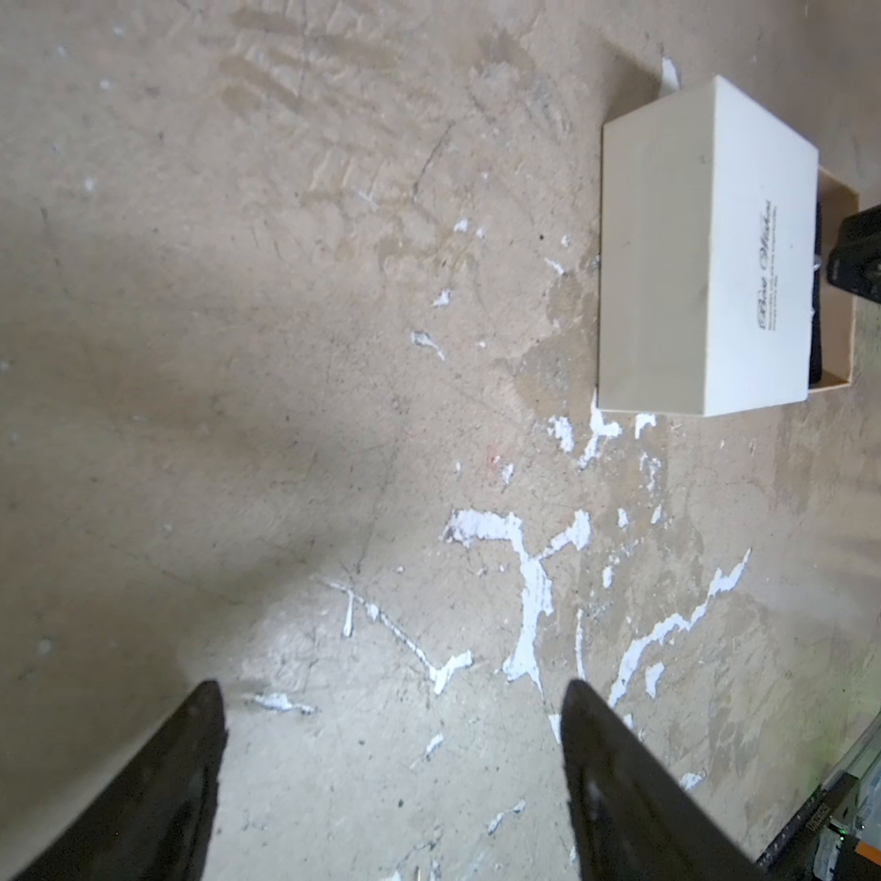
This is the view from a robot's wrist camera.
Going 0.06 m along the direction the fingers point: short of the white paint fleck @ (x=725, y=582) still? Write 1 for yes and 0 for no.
1
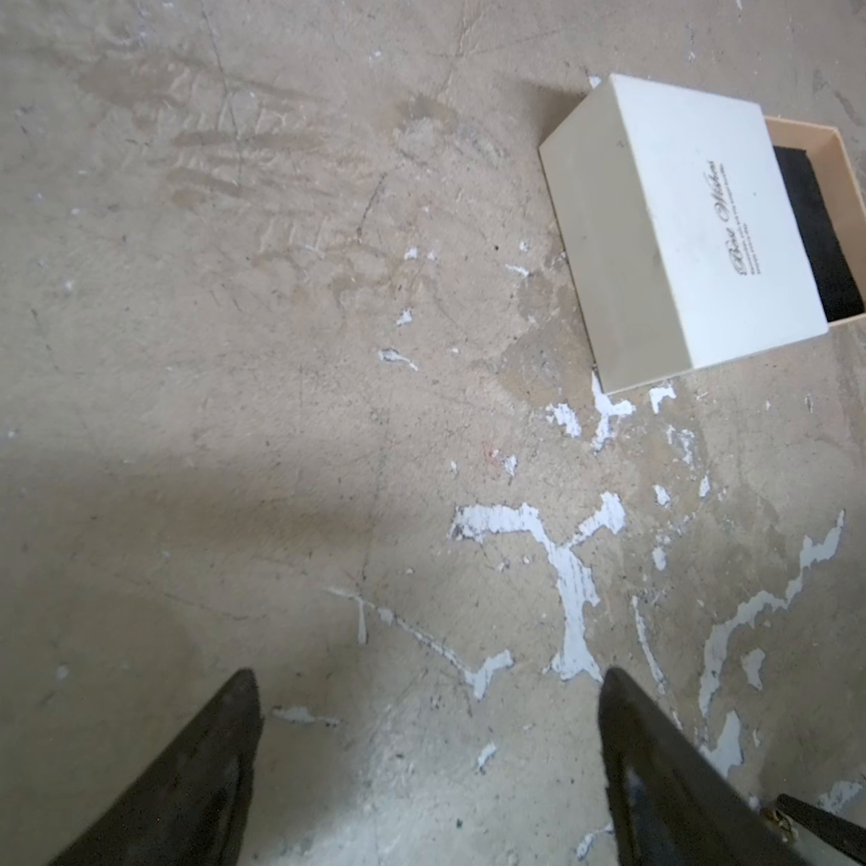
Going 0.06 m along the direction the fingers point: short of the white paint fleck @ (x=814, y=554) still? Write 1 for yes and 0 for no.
1
